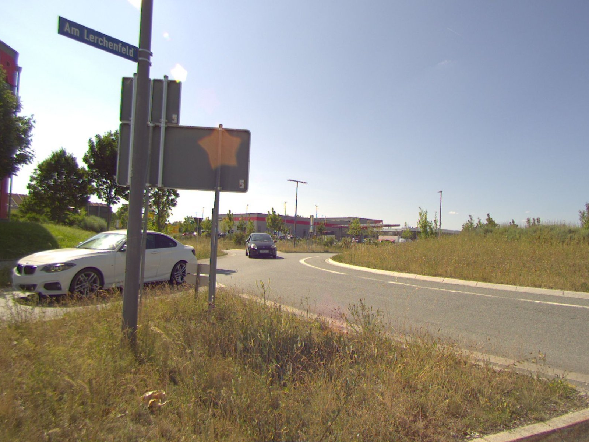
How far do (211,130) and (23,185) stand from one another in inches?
1808

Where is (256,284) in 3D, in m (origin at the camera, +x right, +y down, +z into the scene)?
(-1.01, 1.59, 9.48)

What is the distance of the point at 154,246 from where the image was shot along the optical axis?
935cm

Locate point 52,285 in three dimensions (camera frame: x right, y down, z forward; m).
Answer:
(-5.09, 1.30, 7.53)

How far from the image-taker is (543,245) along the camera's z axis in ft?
45.0

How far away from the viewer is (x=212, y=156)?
5.32m

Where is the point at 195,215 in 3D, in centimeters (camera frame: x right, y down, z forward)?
(-878, -49, 3181)

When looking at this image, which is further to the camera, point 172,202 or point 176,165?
point 172,202

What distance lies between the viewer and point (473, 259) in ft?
45.9

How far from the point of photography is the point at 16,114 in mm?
15144

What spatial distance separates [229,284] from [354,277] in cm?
400

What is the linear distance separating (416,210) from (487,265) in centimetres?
4485

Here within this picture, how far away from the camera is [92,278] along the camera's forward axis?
7459mm

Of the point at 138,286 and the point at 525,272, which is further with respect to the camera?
the point at 525,272

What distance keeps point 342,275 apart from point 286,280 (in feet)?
7.90

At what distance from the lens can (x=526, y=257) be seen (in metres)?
13.2

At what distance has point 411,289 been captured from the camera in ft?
29.8

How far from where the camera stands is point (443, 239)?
58.4 ft

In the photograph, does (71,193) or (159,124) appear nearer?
(159,124)

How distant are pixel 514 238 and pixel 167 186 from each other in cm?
1473

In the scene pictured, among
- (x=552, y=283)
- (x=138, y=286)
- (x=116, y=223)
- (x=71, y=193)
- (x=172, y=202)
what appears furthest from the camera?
(x=116, y=223)

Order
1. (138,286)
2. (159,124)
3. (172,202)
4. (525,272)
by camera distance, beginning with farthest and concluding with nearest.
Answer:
(172,202) → (525,272) → (138,286) → (159,124)

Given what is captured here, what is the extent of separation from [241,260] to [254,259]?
2.73 ft
